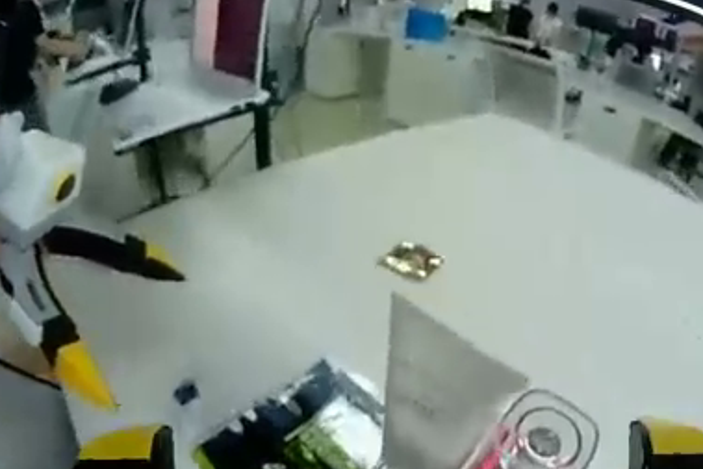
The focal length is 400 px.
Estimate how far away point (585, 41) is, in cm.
431.3
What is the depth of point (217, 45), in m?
0.60
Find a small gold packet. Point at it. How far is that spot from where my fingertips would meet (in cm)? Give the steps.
Where the fingertips would meet: pixel (433, 419), depth ≈ 12.8 cm
Small gold packet: pixel (409, 260), depth ≈ 48.5 cm
Forward = object depth - fingertip depth = 48.5 - 12.8 = 35.7 cm
Right of the fingertips ≈ -0.1 cm
Down from the fingertips ≈ -5.3 cm
Distance = sqrt(forward^2 + right^2 + down^2) = sqrt(35.7^2 + (-0.1)^2 + (-5.3)^2) = 36.1 cm
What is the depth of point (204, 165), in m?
1.87
